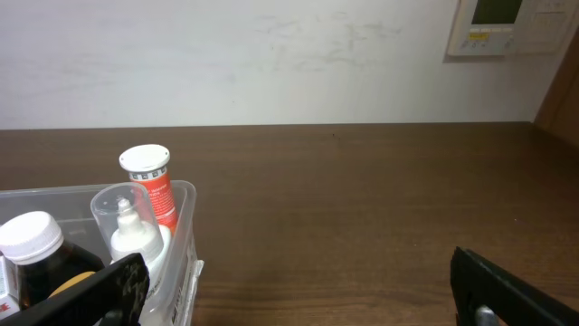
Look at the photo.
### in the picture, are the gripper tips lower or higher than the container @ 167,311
higher

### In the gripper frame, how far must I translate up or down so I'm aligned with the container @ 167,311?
down: 8.7 cm

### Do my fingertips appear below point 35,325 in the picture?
no

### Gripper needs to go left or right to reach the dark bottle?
left

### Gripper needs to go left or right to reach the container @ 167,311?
left

